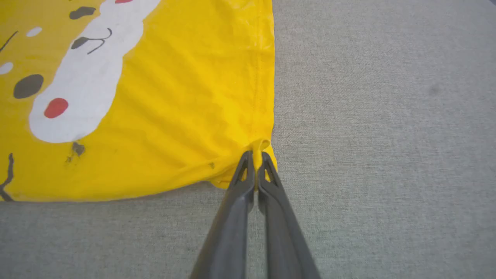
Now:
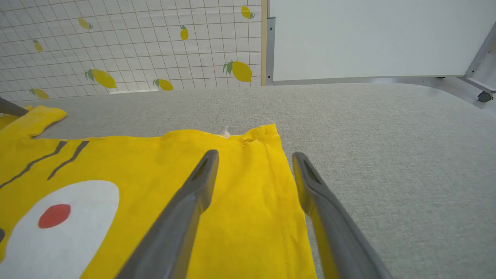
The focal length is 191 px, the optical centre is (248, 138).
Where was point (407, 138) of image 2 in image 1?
[402, 14]
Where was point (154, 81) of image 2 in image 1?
out of view
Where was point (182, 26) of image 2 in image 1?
out of view
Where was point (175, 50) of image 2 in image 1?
out of view
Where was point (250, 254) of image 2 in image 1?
[251, 78]
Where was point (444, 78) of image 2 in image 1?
out of view
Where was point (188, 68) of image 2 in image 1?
out of view
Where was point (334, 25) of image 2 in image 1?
out of view
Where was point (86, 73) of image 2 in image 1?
out of view
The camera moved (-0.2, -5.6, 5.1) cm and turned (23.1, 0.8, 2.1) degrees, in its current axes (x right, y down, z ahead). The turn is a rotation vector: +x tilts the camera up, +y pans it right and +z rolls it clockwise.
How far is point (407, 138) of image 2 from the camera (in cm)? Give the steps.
In image 1: (402, 14)
Lens distortion: too large to triangulate
Depth ≈ 20.9 cm
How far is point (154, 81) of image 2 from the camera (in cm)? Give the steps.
In image 1: out of view, so can't triangulate
Depth ≈ 82.2 cm
